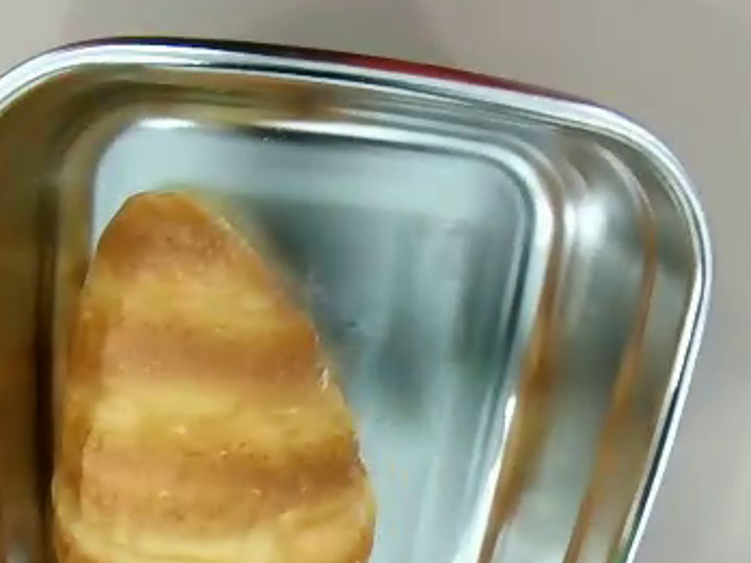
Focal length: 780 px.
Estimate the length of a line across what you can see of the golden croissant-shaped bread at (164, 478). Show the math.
Actual span ~ 6.2 cm
Edges: (55, 478), (365, 478)
Apparent span = 365 - 55 = 310 px
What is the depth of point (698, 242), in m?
0.11
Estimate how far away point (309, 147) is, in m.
0.16
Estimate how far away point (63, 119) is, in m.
0.14
